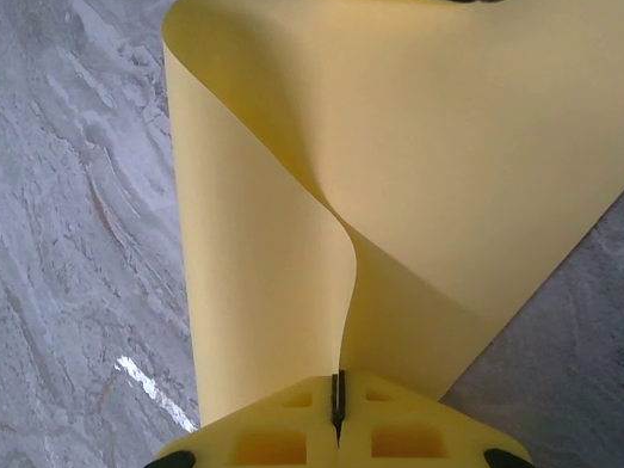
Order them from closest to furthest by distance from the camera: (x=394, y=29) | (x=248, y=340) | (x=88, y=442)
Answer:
(x=394, y=29), (x=248, y=340), (x=88, y=442)

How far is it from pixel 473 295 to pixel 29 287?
0.14 meters

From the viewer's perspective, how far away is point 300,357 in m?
0.10

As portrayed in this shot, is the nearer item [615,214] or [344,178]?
[615,214]

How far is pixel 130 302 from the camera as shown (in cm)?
13.2

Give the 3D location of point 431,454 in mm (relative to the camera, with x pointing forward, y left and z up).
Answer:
(71, -18, -34)

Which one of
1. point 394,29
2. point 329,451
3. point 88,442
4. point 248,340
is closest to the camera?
point 329,451

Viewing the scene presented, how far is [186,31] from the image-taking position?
0.11 metres

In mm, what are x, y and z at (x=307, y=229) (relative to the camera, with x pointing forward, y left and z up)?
(99, 1, 1)

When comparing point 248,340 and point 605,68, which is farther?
point 248,340

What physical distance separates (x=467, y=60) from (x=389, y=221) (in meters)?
0.03

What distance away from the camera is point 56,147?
0.15 metres

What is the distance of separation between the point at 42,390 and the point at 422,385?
0.428 feet

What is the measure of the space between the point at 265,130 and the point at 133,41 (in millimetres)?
53

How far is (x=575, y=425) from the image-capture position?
76mm

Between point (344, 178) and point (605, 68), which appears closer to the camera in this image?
point (605, 68)

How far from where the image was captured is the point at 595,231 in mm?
73

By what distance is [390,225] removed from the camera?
3.51 inches

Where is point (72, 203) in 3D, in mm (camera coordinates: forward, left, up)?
(143, 72, 9)

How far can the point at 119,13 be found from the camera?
128 millimetres

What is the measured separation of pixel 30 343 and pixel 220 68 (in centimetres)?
11.6

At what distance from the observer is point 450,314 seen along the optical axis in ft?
0.28

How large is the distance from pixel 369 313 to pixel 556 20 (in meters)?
0.06
